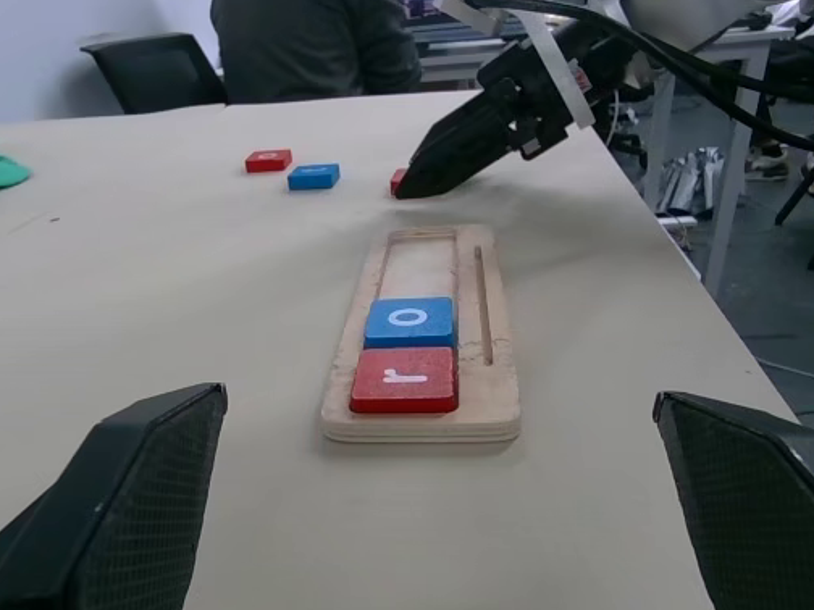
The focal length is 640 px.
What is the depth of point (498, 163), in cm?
42.3
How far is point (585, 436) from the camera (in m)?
0.189
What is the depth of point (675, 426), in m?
0.097
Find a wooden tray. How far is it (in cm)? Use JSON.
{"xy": [499, 378], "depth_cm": 20.0}
